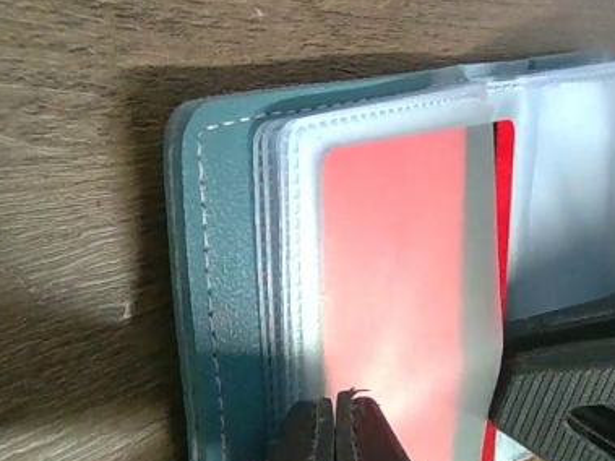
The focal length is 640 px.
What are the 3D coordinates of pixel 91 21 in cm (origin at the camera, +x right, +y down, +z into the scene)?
(-2.5, -2.4, 7.2)

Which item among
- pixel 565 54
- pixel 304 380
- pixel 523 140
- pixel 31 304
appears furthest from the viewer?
pixel 565 54

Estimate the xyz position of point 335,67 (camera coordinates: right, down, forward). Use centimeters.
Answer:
(0.5, -2.7, 10.3)

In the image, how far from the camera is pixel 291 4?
94 mm

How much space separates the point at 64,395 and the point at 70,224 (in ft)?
0.067

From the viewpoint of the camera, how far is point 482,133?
11.5cm

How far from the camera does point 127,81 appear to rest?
0.077 metres

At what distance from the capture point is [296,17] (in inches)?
3.75

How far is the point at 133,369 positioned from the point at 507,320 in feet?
0.295

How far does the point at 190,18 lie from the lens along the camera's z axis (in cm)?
8.1

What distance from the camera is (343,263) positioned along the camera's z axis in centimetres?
9.6

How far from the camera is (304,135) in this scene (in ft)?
0.280

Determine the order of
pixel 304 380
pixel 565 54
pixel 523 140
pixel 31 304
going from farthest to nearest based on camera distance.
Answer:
pixel 565 54
pixel 523 140
pixel 304 380
pixel 31 304

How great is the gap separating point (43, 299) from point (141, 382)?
19mm

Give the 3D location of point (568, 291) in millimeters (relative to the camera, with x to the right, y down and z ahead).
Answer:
(66, 15, 159)

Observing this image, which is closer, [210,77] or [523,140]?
[210,77]

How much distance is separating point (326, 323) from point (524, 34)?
0.098 m

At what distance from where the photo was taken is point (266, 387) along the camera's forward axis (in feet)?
0.305

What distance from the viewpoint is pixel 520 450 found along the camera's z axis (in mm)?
154

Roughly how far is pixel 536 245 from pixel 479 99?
4.7 cm

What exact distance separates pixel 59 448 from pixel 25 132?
0.038 meters

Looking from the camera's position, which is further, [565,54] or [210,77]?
[565,54]
